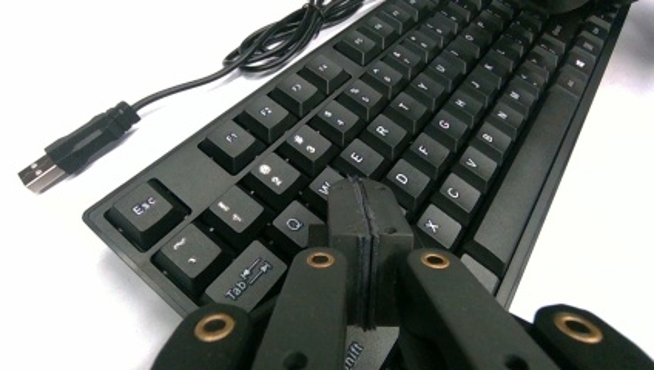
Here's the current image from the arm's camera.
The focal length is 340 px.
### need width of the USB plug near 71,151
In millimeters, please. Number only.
12

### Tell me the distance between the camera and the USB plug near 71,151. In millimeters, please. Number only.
126

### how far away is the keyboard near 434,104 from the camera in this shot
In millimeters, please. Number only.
156

